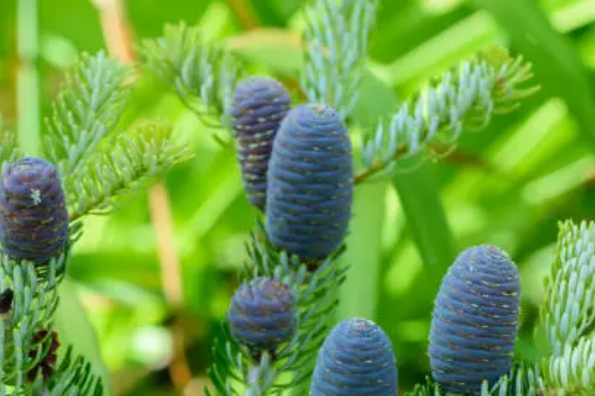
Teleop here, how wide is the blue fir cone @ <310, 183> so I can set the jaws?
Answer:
Somewhere near 3.2 centimetres.
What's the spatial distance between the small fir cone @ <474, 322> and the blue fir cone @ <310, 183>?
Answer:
Around 8.4 centimetres.
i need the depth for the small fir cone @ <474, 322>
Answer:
I'd estimate 52.8 centimetres.
